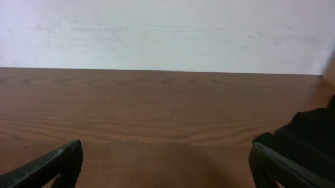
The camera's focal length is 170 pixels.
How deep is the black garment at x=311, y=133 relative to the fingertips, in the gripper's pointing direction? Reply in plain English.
19.8 cm in the pointing direction.
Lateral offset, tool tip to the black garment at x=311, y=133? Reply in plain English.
About 28.5 cm right, I think.
